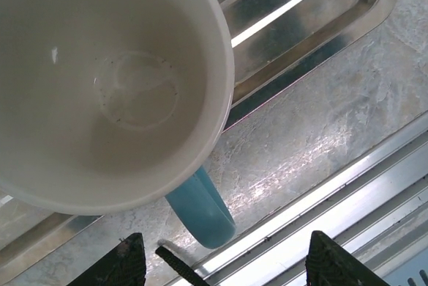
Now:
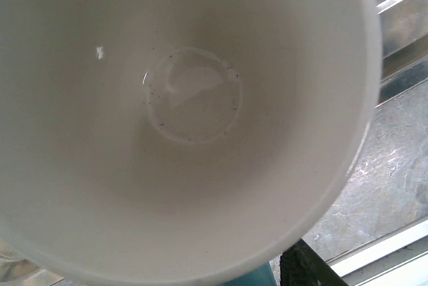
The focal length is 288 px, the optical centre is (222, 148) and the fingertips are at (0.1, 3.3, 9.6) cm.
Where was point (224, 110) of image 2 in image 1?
[167, 97]
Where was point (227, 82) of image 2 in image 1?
[165, 74]
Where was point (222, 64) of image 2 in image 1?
[158, 60]
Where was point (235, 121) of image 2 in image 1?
[177, 103]
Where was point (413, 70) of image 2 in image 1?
[311, 57]
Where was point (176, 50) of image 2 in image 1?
[119, 55]
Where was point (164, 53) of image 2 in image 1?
[107, 59]
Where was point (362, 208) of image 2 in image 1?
[287, 171]
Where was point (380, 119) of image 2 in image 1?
[294, 97]
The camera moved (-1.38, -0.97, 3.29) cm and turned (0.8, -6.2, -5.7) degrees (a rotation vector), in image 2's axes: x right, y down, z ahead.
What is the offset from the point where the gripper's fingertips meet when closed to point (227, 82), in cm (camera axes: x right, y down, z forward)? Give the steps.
Match in image 1: (165, 74)
Lens distortion: small
Corrected for the turn = (165, 74) rotated by (-0.8, 6.2, 5.7) degrees = (204, 76)
Parallax in x = 204 − 227 = -23 px
Pixels from centre = 204 − 222 = -18 px
Depth = (focal length × move right − pixels from centre × move ahead) / parallax = (288 × (-1.38) − (-18) × 3.29) / (-23) = (-397.44 − (-59.22)) / (-23) = -338.22 / (-23) = 14.7 cm
Right of the camera = (x − centre x) × depth / focal length = (227 − 222) × 14.7 / 288 = 0.3 cm
Down from the camera = (y − centre y) × depth / focal length = (82 − 148) × 14.7 / 288 = -3.4 cm
Offset = (right, down, depth) − fingertips = (0.3, -3.4, 14.7) − (0.1, 3.3, 9.6) = (0.2, -6.7, 5.1) cm
Between the fingers? no
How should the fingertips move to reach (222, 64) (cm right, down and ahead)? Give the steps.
Match in image 1: (158, 60)
Lens distortion: small
Corrected for the turn = (158, 60) rotated by (-0.8, 6.2, 5.7) degrees = (199, 61)
Parallax in x = 199 − 222 = -23 px
Pixels from centre = 199 − 222 = -23 px
Depth = (focal length × move right − pixels from centre × move ahead) / parallax = (288 × (-1.38) − (-23) × 3.29) / (-23) = (-397.44 − (-75.67)) / (-23) = -321.77 / (-23) = 14.0 cm
Right of the camera = (x − centre x) × depth / focal length = (222 − 222) × 14.0 / 288 = 0.0 cm
Down from the camera = (y − centre y) × depth / focal length = (64 − 148) × 14.0 / 288 = -4.1 cm
Offset = (right, down, depth) − fingertips = (0.0, -4.1, 14.0) − (0.1, 3.3, 9.6) = (-0.1, -7.4, 4.4) cm
Between the fingers? no
